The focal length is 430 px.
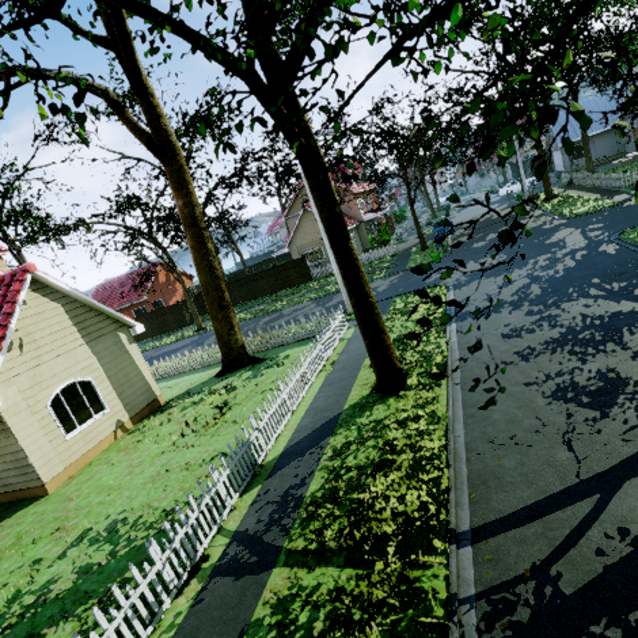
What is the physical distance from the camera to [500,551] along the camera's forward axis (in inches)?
226

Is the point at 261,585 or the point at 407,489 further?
the point at 407,489

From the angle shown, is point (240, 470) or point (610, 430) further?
point (240, 470)

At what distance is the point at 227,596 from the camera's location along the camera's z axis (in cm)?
651

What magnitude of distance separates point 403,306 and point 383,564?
14.8 meters

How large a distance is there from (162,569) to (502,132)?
24.8 ft

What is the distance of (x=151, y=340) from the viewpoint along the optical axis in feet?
138

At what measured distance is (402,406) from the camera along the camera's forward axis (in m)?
10.7

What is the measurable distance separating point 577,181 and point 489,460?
3863cm

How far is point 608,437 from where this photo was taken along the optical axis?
713 centimetres

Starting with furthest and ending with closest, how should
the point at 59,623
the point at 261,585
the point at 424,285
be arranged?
the point at 424,285 → the point at 59,623 → the point at 261,585

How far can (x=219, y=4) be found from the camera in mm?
5644

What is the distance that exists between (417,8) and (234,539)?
30.9 ft

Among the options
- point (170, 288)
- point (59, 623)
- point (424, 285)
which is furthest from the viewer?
point (170, 288)

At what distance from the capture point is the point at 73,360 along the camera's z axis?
590 inches

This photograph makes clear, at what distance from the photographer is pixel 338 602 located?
576cm

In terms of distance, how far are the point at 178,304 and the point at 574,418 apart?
124 ft

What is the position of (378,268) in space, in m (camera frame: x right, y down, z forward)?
(4.58, -3.80, 34.02)

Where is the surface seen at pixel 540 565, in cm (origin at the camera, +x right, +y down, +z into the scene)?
(283, 316, 533)

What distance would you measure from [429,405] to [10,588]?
389 inches

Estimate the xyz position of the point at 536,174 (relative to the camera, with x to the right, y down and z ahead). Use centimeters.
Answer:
(174, -114, 354)

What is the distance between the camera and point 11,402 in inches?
500

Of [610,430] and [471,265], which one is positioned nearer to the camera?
[610,430]
